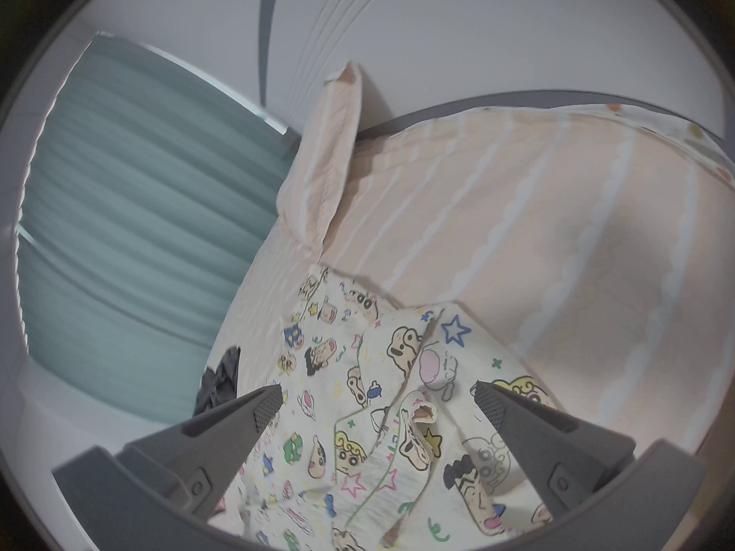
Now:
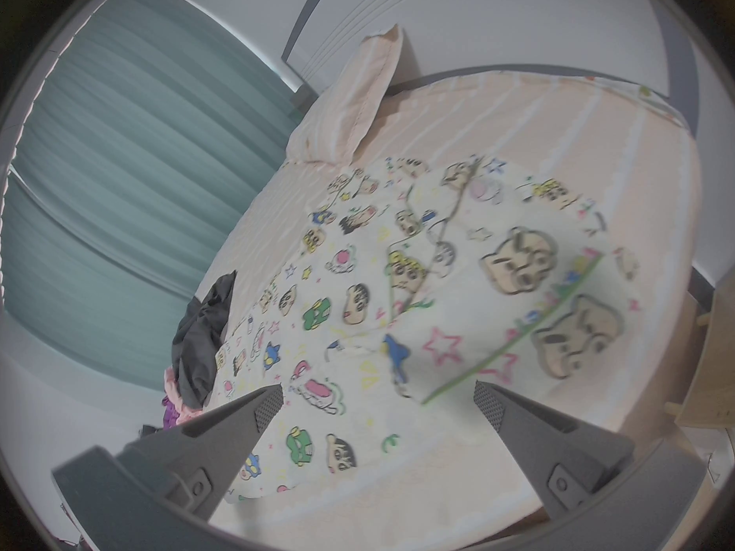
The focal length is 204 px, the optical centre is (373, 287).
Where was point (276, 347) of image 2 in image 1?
[269, 459]
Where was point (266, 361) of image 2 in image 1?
[263, 469]
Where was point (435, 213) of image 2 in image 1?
[380, 391]
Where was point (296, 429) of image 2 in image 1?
[288, 529]
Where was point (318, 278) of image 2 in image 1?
[293, 409]
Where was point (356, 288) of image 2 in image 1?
[318, 441]
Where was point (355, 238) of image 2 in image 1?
[315, 385]
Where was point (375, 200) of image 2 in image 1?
[334, 334]
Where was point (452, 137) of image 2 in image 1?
[418, 240]
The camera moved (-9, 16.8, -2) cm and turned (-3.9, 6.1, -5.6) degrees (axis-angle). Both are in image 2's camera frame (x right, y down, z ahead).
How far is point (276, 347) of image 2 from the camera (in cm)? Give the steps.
Same point in image 1: (269, 459)
Lens distortion: too large to triangulate
Depth by eye ≈ 27.9 cm
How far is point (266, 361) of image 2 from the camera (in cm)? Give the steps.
Same point in image 1: (263, 469)
Lens distortion: too large to triangulate
Depth by eye ≈ 28.1 cm
